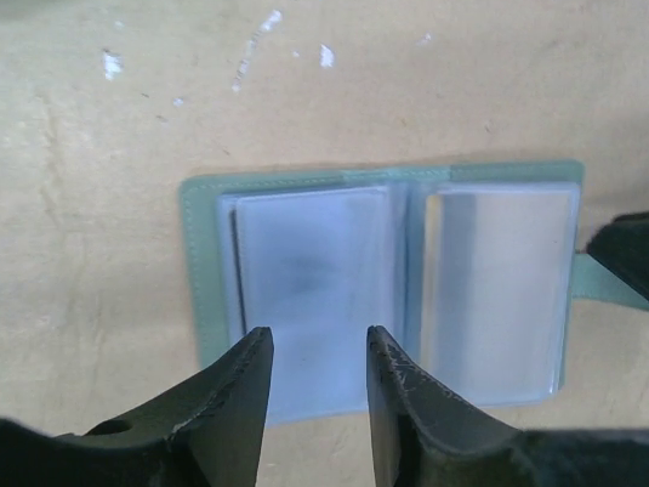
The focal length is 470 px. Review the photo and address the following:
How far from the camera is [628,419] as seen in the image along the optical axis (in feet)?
0.79

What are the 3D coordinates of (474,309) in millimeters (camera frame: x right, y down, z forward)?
(66, 29, 205)

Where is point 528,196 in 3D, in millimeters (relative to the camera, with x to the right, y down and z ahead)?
(86, -20, 196)

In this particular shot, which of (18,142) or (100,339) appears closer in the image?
(18,142)

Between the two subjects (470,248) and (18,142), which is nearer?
(18,142)

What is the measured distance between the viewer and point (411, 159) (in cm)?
18.3

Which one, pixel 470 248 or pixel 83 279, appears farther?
pixel 470 248

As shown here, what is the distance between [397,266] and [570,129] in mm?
92

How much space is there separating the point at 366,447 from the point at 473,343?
68 mm

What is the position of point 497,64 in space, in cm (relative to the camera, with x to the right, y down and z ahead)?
(6.7, -6.8, 18.0)

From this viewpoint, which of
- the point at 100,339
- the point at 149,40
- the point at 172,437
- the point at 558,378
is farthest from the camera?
the point at 558,378

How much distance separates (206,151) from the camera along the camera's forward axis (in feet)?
0.55

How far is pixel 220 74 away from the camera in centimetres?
16.3

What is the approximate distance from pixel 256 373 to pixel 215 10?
0.12 m

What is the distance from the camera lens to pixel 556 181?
197 mm

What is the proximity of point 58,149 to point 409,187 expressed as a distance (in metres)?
0.12

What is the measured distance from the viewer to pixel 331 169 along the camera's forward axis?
7.00 inches

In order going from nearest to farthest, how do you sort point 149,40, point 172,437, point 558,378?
point 172,437, point 149,40, point 558,378

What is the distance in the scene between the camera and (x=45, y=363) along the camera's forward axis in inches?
6.92

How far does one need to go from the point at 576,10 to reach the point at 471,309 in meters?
0.13

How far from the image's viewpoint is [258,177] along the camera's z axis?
0.17m

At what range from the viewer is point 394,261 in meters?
0.19

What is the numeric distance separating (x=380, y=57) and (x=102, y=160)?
4.06 inches
